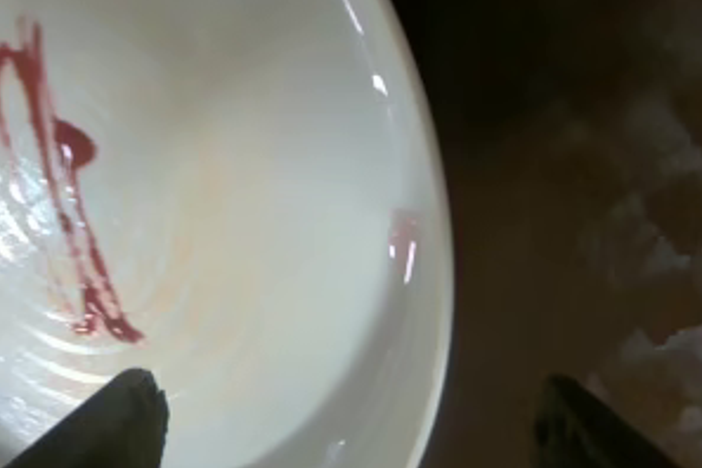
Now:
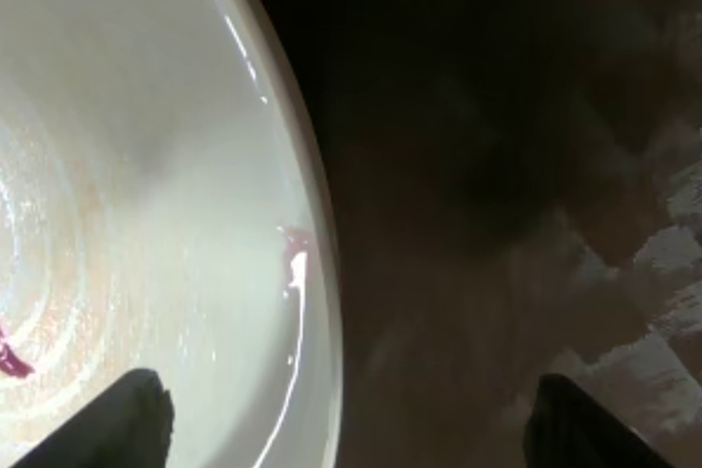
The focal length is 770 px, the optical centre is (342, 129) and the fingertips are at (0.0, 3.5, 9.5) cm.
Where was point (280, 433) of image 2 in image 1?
[383, 394]
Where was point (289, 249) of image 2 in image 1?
[396, 228]
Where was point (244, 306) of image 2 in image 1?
[349, 281]
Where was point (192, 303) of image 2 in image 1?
[298, 280]
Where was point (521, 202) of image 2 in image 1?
[601, 194]
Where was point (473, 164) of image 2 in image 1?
[559, 157]
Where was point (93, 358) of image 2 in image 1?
[200, 327]
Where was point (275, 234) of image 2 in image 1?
[383, 214]
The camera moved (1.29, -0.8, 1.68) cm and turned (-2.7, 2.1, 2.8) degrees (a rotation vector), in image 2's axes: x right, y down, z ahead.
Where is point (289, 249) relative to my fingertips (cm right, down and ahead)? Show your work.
In image 1: (396, 228)
Lens distortion: small
Corrected for the turn = (396, 228) rotated by (2.7, -2.1, -2.8) degrees = (371, 189)
Shift in x = 371 - 289 = 82 px
Pixels from centre = 371 - 342 = 29 px
Depth = (focal length * move right - pixels from centre * move ahead) / shift = (770 * 1.29 - 29 * 1.68) / 82 = (993.3 - 48.72) / 82 = 944.58 / 82 = 11.5 cm
Right of the camera = (x - centre x) * depth / focal length = (289 - 342) * 11.5 / 770 = -0.8 cm
Down from the camera = (y - centre y) * depth / focal length = (249 - 129) * 11.5 / 770 = 1.8 cm
Offset = (right, down, depth) - fingertips = (-0.8, 1.8, 11.5) - (0.0, 3.5, 9.5) = (-0.8, -1.7, 2.0) cm
Between the fingers? no
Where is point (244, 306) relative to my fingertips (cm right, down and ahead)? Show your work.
In image 1: (349, 281)
Lens distortion: small
Corrected for the turn = (349, 281) rotated by (2.7, -2.1, -2.8) degrees = (327, 244)
Shift in x = 327 - 244 = 83 px
Pixels from centre = 327 - 342 = -15 px
Depth = (focal length * move right - pixels from centre * move ahead) / shift = (770 * 1.29 - (-15) * 1.68) / 83 = (993.3 - (-25.2)) / 83 = 1018.5 / 83 = 12.3 cm
Right of the camera = (x - centre x) * depth / focal length = (244 - 342) * 12.3 / 770 = -1.6 cm
Down from the camera = (y - centre y) * depth / focal length = (306 - 129) * 12.3 / 770 = 2.8 cm
Offset = (right, down, depth) - fingertips = (-1.6, 2.8, 12.3) - (0.0, 3.5, 9.5) = (-1.6, -0.7, 2.8) cm
Between the fingers? no
